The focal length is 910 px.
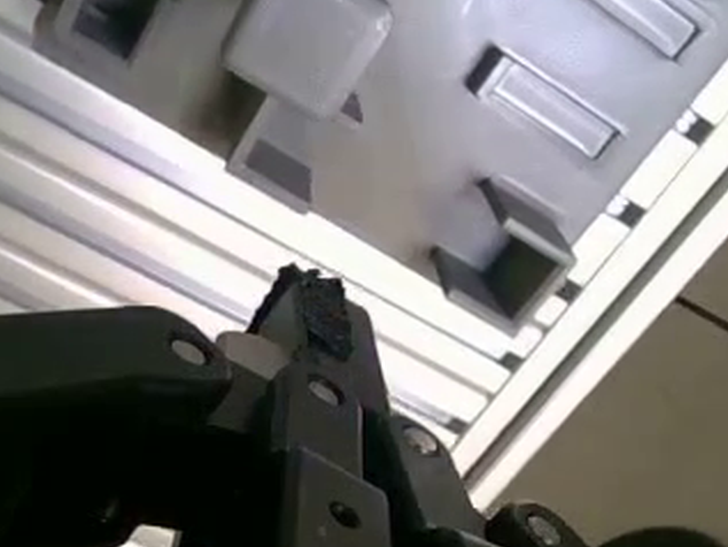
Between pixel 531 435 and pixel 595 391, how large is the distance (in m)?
0.994

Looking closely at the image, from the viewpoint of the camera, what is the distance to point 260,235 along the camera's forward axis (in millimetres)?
368

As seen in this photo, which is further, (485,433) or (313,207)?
(485,433)

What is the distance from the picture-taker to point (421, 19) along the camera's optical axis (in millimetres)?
329

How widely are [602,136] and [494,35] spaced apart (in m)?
0.055

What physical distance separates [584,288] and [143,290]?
18.5 centimetres

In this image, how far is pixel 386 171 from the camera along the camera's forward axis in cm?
35.3

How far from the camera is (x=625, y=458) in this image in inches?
56.48

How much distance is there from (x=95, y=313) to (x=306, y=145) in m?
0.248

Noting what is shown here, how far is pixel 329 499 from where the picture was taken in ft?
0.298

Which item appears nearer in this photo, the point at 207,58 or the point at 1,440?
the point at 1,440

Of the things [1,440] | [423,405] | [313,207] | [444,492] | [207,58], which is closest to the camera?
[1,440]

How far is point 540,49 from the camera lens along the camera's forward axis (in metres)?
0.337

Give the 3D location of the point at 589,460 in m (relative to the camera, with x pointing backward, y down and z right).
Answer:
(-1.430, 0.294, 0.350)

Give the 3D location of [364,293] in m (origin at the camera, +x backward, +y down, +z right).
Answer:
(-0.383, 0.009, 0.000)

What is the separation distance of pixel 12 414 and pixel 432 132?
0.278 metres

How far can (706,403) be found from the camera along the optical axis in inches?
55.15

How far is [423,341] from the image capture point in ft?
1.298

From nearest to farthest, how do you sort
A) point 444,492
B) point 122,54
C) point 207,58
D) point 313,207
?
point 444,492
point 122,54
point 207,58
point 313,207

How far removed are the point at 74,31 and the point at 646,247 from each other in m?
0.238

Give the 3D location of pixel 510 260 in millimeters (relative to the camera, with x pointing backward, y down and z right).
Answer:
(-363, -4, 57)

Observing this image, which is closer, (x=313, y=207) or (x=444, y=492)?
(x=444, y=492)

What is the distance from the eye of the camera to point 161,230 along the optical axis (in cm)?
36.4
